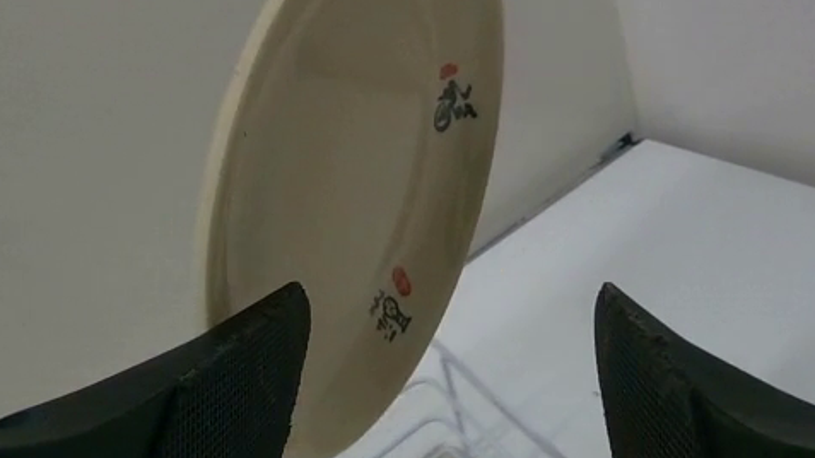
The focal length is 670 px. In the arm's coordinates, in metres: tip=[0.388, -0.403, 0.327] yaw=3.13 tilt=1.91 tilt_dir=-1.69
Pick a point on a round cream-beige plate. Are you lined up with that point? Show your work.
Round cream-beige plate: at (349, 161)
Spot straight below the gripper: below the picture
Offset right in the picture ≈ -0.024 m
Offset up in the picture ≈ 0.045 m
Picture right, in the arm's axes = (cos(yaw), sin(yaw)) = (cos(3.13), sin(3.13)) = (-1.000, 0.012)
Picture up, in the arm's axes = (-sin(yaw), cos(yaw)) = (-0.012, -1.000)
Move = offset right × picture right + offset up × picture up = -0.024 × (-1.000, 0.012) + 0.045 × (-0.012, -1.000) = (0.023, -0.045) m
New position = tip + move = (0.388, -0.403) + (0.023, -0.045) = (0.411, -0.448) m
Length of the move = √(0.023² + (-0.045)²) = 0.051 m
Lined up (within 0.02 m)? 0.051 ≥ 0.02, so no
